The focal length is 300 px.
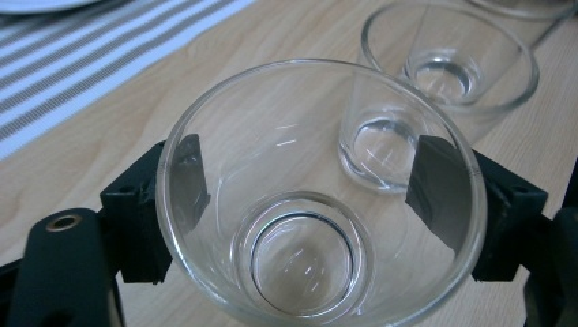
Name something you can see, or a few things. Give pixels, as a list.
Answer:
- clear round drinking glass (321,190)

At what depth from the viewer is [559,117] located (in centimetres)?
22.4

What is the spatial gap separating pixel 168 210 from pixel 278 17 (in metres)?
0.251

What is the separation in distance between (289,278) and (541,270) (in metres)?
0.105

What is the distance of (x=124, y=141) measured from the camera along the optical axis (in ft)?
0.644

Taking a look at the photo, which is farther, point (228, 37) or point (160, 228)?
point (228, 37)

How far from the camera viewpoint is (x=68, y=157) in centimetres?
18.8

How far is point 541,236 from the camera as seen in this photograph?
0.068 metres

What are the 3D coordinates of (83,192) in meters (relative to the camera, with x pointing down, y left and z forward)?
(0.017, 0.123, 0.176)

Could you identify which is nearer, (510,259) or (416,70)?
(510,259)

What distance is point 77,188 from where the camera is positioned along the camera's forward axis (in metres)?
0.177

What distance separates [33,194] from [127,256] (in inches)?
5.86

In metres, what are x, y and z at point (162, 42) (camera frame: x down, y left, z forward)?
(-0.102, 0.106, 0.248)

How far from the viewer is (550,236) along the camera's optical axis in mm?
66

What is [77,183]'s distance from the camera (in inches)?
7.05

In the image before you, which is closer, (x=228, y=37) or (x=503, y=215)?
(x=503, y=215)

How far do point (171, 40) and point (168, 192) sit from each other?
0.218 metres

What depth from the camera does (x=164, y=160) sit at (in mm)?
83
